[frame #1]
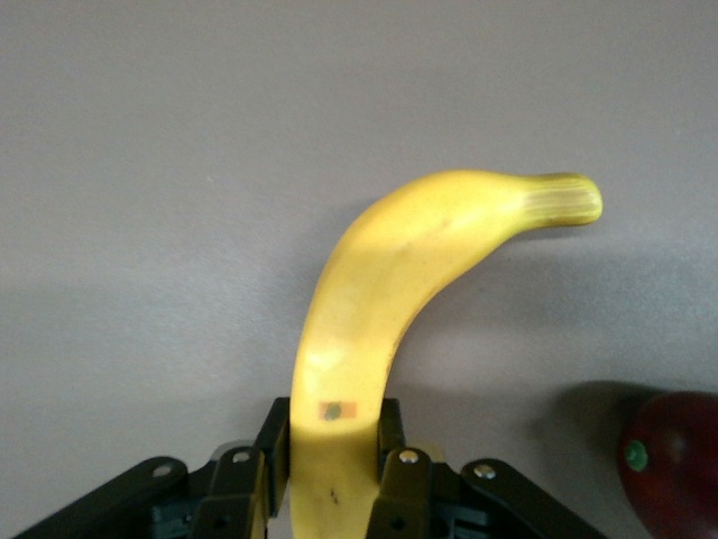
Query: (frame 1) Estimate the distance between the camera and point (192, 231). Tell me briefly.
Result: 19.1 centimetres, roughly.
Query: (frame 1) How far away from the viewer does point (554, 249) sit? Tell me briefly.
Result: 18.0 centimetres, roughly.
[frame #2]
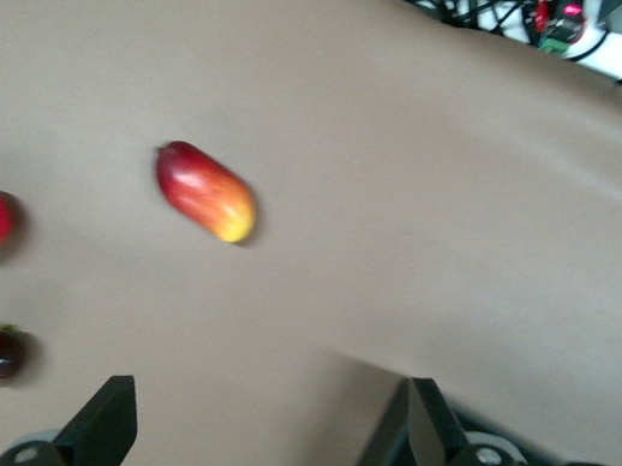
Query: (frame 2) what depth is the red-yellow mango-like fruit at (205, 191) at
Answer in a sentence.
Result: The depth is 45.1 centimetres.
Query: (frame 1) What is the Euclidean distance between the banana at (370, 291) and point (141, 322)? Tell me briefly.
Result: Around 11.5 centimetres.
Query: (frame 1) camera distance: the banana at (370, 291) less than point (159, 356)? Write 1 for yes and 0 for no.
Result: 1
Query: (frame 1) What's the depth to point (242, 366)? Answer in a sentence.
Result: I'd estimate 18.7 centimetres.
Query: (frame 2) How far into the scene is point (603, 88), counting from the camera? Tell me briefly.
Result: Approximately 50.5 centimetres.
